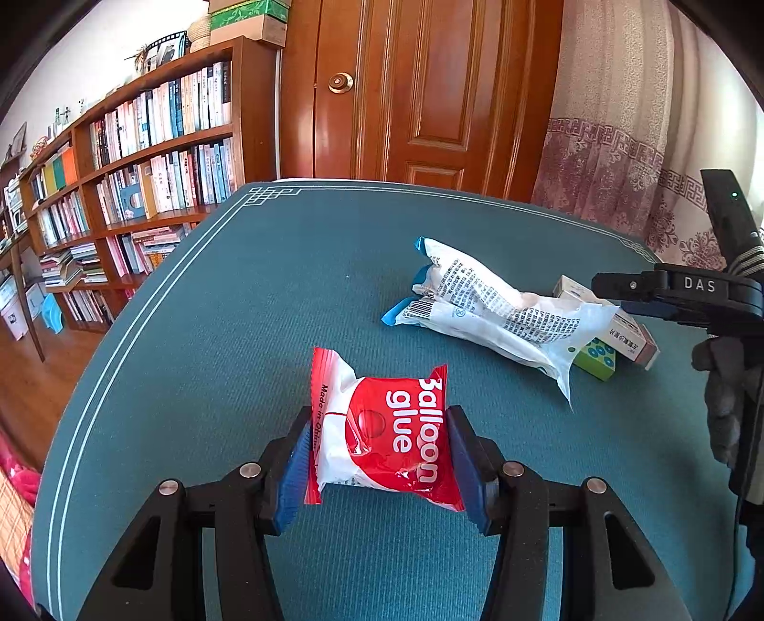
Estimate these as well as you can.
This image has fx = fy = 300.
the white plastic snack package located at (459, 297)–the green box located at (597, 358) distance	116 mm
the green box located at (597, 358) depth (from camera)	171 mm
